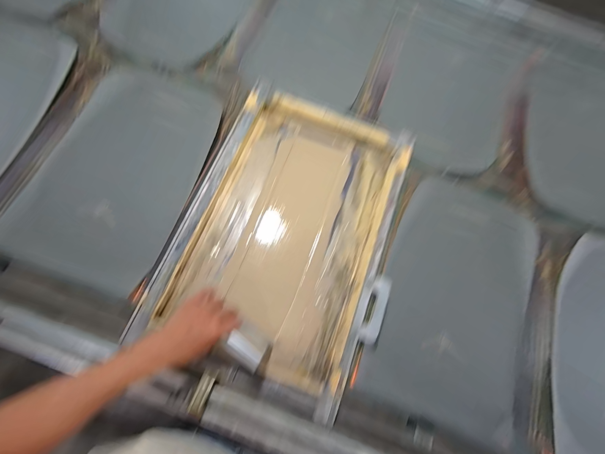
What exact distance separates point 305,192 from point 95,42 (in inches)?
27.18

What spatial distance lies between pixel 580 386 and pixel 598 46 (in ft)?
3.195

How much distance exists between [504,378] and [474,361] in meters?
0.060

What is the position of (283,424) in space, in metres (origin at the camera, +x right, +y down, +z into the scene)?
(-0.034, 0.359, 0.493)

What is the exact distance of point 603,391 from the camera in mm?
624

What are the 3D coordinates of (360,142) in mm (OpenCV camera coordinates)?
(148, -213, 691)

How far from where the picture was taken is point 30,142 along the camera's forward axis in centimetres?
62.8

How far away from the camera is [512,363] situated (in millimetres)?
560

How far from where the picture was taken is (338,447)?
486 millimetres

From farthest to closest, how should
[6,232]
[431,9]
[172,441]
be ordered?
[431,9], [6,232], [172,441]

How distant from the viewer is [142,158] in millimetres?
755

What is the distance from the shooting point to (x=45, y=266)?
2.108ft

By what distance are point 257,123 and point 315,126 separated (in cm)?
14.8

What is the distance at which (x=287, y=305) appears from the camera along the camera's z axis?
576 millimetres

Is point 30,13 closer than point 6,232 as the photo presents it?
No

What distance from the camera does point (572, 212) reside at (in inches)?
28.29

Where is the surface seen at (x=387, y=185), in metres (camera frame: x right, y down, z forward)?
(0.202, -0.098, 0.646)

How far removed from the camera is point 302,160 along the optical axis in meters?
0.677

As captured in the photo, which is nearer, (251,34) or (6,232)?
(6,232)

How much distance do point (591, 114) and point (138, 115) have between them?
1.246 m

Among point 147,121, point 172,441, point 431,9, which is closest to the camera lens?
point 172,441

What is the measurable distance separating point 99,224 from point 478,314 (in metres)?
0.944
